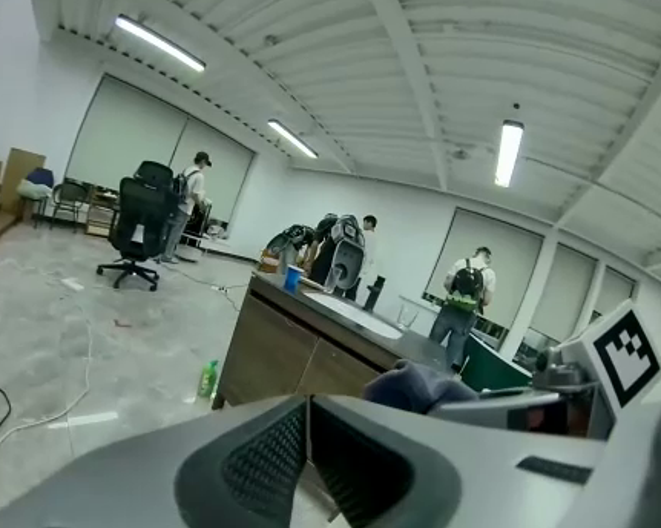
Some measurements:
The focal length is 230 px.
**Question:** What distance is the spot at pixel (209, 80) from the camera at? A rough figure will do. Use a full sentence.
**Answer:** The camera sees the spot at pixel (209, 80) at a depth of 295 cm.

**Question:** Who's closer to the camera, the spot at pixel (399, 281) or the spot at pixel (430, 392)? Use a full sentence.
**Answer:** The spot at pixel (399, 281) and the spot at pixel (430, 392) differ in depth, and the closer of them is the spot at pixel (430, 392).

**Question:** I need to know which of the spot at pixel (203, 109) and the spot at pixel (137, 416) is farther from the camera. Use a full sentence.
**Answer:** In this photo, of the spot at pixel (203, 109) and the spot at pixel (137, 416), the more distant one is the spot at pixel (203, 109).

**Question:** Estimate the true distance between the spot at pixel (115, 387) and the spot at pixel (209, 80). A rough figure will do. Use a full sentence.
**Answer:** A straight line from the spot at pixel (115, 387) to the spot at pixel (209, 80) would be 430 cm long.

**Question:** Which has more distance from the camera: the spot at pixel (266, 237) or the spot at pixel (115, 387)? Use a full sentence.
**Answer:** Of the spot at pixel (115, 387) and the spot at pixel (266, 237), the one farther from the camera is the spot at pixel (266, 237).

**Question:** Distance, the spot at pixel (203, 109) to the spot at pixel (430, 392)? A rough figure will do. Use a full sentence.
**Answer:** In the real scene, the spot at pixel (203, 109) and the spot at pixel (430, 392) are separated by 529 cm, point to point.

